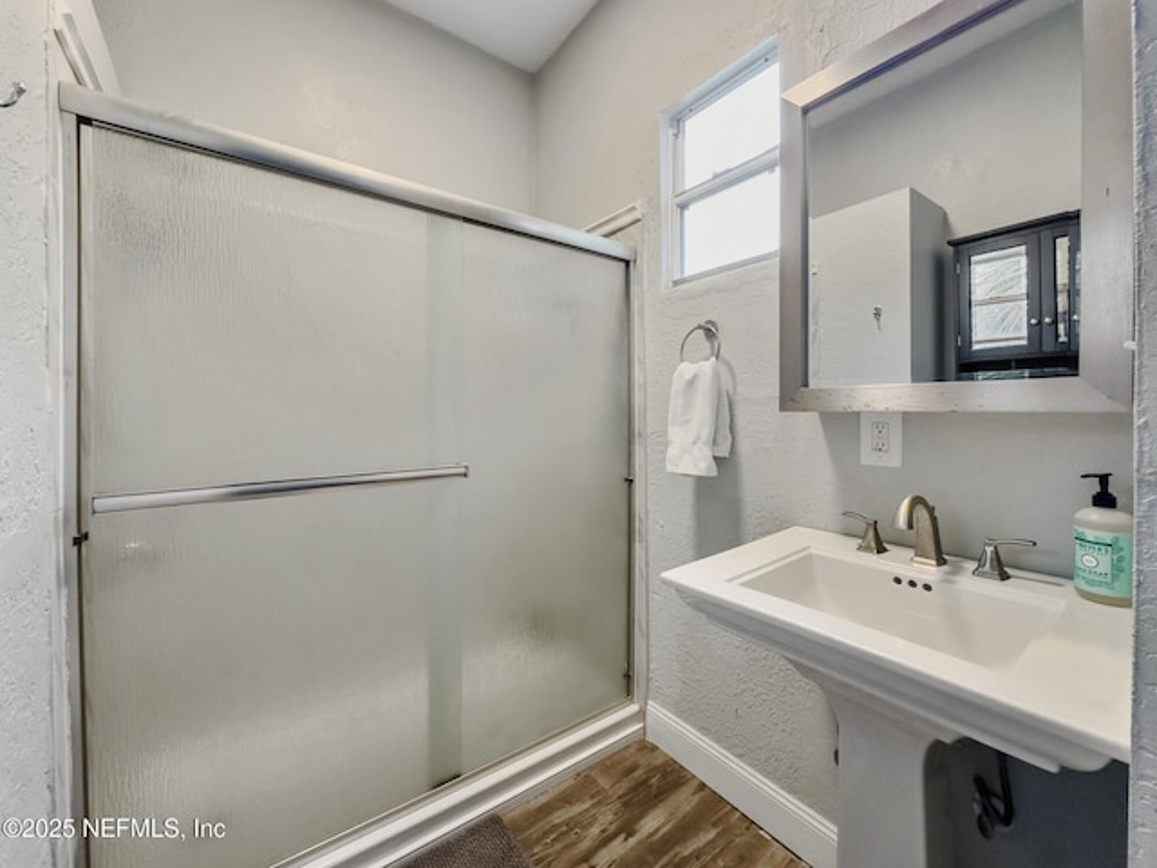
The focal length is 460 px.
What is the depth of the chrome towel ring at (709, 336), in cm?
137.6
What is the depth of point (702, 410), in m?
1.305
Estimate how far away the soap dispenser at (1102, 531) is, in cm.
70.7
